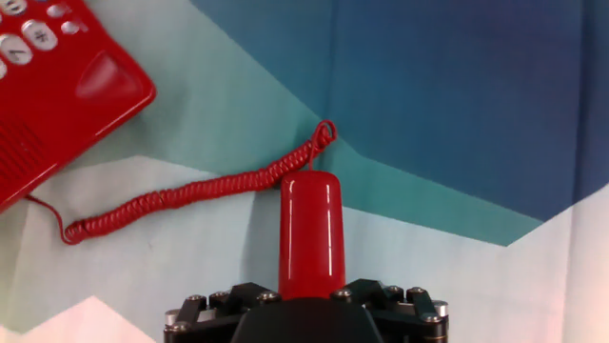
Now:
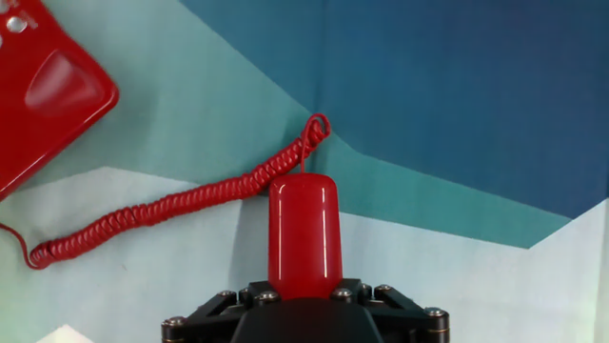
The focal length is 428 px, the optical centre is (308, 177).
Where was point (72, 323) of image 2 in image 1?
[99, 295]
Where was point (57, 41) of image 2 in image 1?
[103, 43]
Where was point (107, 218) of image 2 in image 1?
[137, 200]
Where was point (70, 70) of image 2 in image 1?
[115, 69]
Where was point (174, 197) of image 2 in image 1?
[197, 185]
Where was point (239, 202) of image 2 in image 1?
[254, 192]
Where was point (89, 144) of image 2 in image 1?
[125, 135]
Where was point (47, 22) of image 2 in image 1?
[95, 27]
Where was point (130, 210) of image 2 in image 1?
[158, 194]
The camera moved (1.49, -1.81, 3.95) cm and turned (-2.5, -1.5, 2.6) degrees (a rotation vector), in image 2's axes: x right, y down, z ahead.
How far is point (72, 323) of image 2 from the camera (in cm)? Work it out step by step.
Match in image 1: (99, 295)
Lens distortion: small
Corrected for the turn = (99, 295) rotated by (2.5, 1.5, -2.6) degrees = (120, 283)
Shift in x = 120 - 72 = 48 px
Pixels from centre = 120 - 308 = -188 px
Depth = (focal length * move right - pixels from centre * move ahead) / shift = (428 * 1.49 - (-188) * 3.95) / 48 = (637.72 - (-742.6)) / 48 = 1380.32 / 48 = 28.8 cm
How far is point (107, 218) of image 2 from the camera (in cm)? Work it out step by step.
Match in image 1: (137, 200)
Lens distortion: small
Corrected for the turn = (137, 200) rotated by (2.5, 1.5, -2.6) degrees = (151, 189)
Shift in x = 151 - 107 = 44 px
Pixels from centre = 151 - 308 = -157 px
Depth = (focal length * move right - pixels from centre * move ahead) / shift = (428 * 1.49 - (-157) * 3.95) / 44 = (637.72 - (-620.15)) / 44 = 1257.87 / 44 = 28.6 cm
